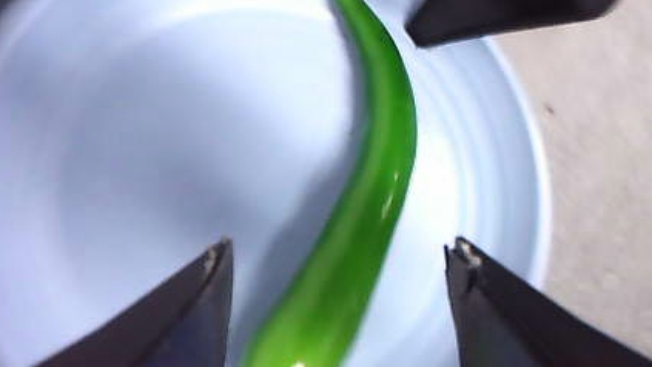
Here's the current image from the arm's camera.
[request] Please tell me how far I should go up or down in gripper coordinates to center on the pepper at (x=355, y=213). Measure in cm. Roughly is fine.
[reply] Down 5 cm
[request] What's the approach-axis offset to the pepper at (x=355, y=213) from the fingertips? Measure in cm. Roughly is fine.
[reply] About 12 cm
